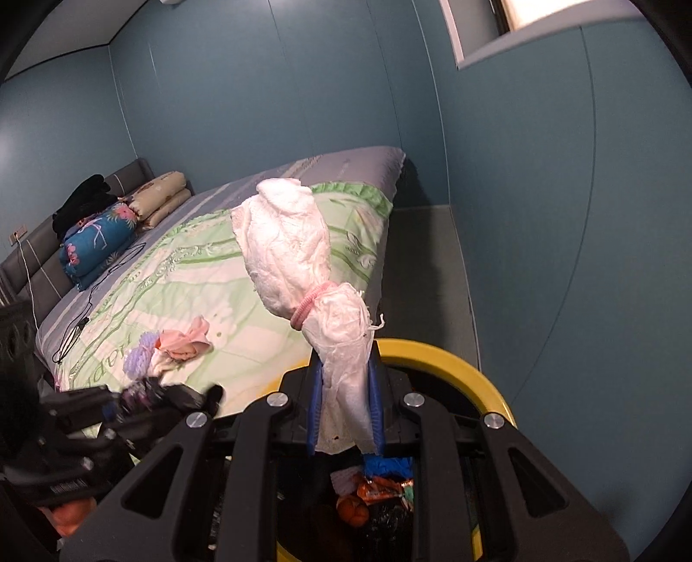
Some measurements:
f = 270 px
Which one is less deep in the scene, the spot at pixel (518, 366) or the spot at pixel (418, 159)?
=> the spot at pixel (518, 366)
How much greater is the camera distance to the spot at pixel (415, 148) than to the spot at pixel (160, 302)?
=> 91.0 centimeters
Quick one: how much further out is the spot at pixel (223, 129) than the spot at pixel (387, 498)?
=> 133.9 centimeters
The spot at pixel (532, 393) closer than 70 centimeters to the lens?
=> yep
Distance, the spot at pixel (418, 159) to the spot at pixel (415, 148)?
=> 7.2 centimeters
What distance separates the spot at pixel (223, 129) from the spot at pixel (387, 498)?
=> 223.2 centimeters
